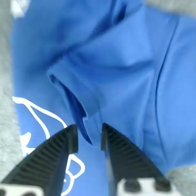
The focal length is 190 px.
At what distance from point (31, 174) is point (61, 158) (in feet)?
0.064

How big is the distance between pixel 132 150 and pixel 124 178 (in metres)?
0.023

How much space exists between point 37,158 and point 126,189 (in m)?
0.047

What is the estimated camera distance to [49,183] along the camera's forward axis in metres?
0.080

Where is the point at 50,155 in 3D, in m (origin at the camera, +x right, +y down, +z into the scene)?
(-0.026, 0.031, 0.099)

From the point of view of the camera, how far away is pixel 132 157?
0.322 ft

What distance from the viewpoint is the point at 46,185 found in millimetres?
79

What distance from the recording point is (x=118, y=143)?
112 millimetres

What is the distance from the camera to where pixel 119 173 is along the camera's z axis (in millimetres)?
87

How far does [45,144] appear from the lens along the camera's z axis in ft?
0.349

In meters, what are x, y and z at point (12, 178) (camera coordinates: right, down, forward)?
(-0.038, 0.036, 0.081)

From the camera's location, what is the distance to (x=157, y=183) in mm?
78

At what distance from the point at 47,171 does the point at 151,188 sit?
46mm

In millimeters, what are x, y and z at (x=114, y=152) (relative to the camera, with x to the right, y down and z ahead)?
(9, 30, 103)

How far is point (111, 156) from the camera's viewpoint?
0.327ft

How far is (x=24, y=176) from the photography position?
8.3cm
